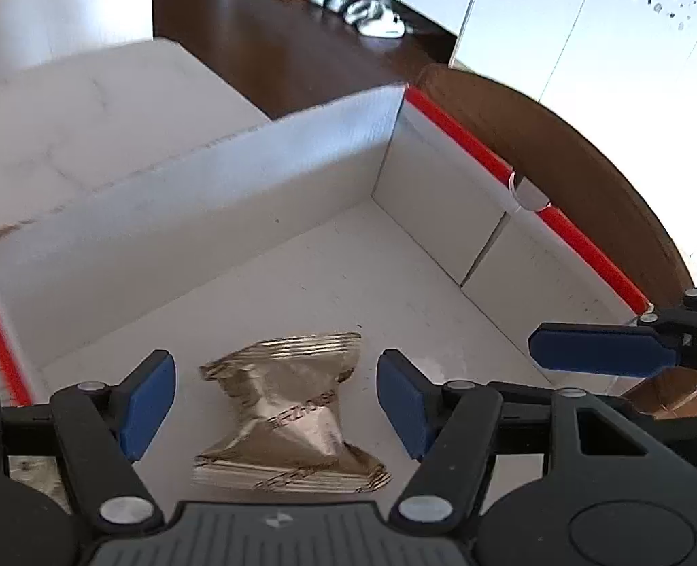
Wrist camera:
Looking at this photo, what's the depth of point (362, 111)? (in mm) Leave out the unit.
302
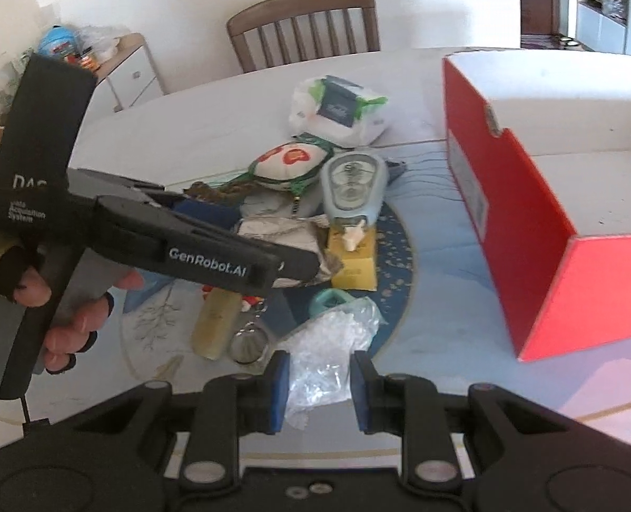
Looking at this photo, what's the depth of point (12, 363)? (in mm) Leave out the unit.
160
